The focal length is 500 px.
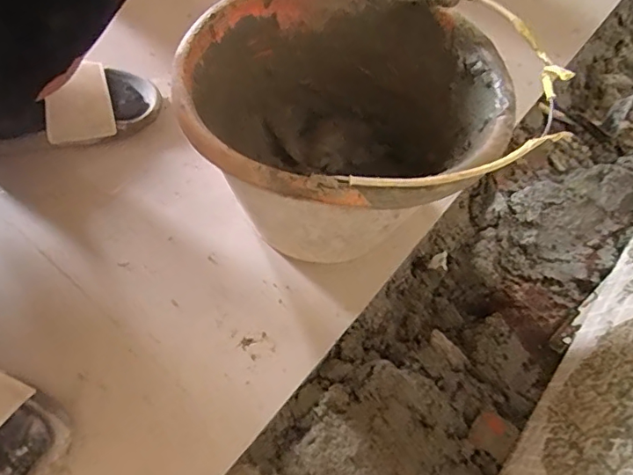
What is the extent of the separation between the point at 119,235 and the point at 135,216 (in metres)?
0.029

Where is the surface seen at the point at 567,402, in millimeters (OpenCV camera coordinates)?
(233, 154, 482)

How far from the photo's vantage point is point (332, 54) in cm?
56.0

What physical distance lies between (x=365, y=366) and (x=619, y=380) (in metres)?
0.225

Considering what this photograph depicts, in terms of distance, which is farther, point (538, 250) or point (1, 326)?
point (538, 250)

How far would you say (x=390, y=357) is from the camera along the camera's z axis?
1.775 feet

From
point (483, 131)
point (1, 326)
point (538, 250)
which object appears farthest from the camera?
point (538, 250)

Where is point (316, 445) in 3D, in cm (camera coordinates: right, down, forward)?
(-0.1, 20.1, 47.8)

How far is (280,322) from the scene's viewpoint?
0.522 metres

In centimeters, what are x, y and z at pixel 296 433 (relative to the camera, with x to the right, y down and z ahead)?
(-2.1, 19.8, 49.9)

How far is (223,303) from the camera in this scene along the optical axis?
1.724 feet

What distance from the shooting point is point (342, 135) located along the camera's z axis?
54.9 centimetres

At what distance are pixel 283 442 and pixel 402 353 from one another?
0.155 meters

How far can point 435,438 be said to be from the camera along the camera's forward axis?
0.484 m

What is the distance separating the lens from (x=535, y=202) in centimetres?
64.0

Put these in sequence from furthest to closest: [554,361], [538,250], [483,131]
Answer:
[538,250] > [554,361] > [483,131]

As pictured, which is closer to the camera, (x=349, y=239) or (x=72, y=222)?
(x=349, y=239)

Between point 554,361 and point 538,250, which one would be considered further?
point 538,250

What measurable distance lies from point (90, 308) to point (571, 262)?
1.812 ft

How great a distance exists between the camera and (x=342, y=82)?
1.927 feet

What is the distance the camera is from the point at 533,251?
0.622 meters

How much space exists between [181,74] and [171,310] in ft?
0.797

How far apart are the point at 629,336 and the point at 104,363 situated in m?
0.509
